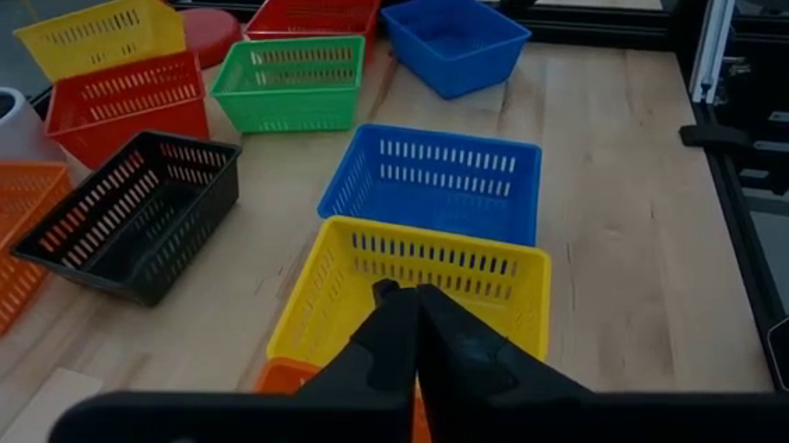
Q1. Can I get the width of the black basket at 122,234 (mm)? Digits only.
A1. 155

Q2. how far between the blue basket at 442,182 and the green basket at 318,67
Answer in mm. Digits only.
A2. 264

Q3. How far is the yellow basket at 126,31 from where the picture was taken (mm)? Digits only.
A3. 537

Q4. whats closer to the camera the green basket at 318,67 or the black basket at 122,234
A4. black basket

